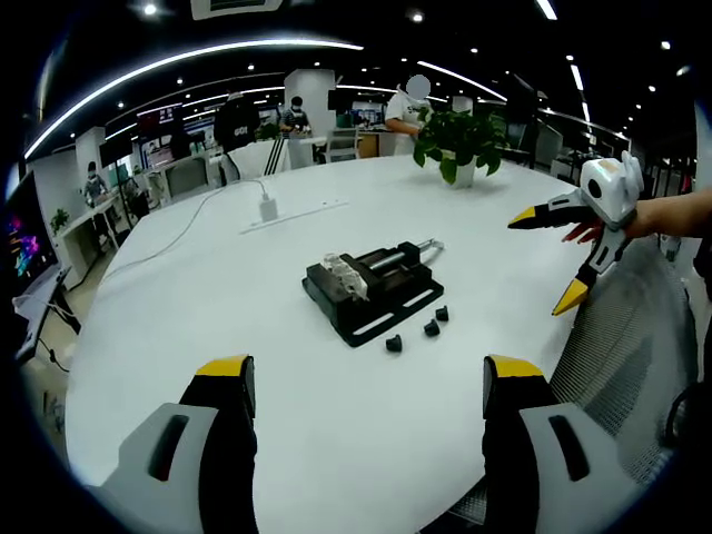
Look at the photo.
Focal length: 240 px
pixel <297, 69> vs pixel <267, 278> nearer - pixel <267, 278>
pixel <286, 455> vs pixel <197, 313> nearer - pixel <286, 455>
pixel <317, 397> vs pixel <452, 307> nearer - pixel <317, 397>
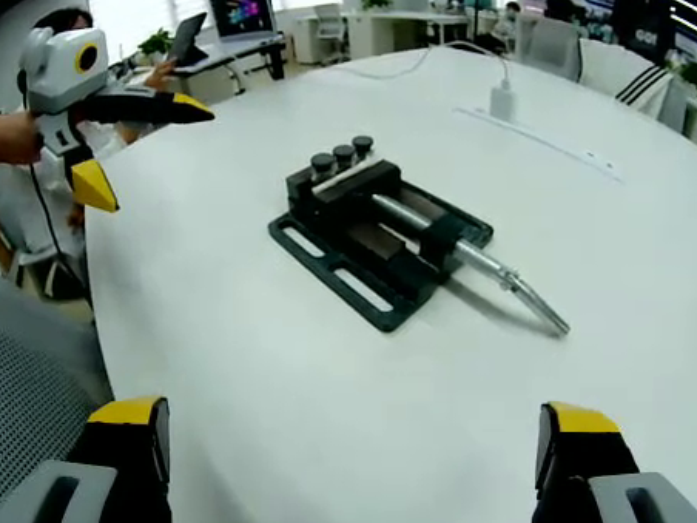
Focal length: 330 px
pixel <444, 247> vs pixel <546, 170> nearer - pixel <444, 247>
pixel <520, 400> vs pixel <327, 182> nearer - pixel <520, 400>
pixel <397, 466> vs pixel <301, 25> nearer - pixel <397, 466>
